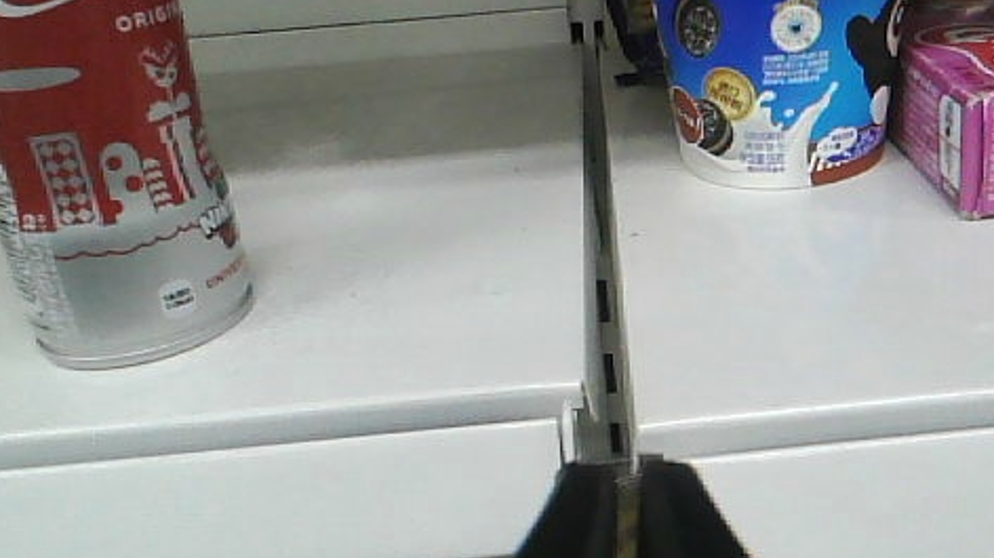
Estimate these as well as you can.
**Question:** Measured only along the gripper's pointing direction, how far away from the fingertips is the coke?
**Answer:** ~12.1 cm

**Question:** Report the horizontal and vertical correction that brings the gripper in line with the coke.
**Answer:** Left: 11.5 cm, up: 3.2 cm

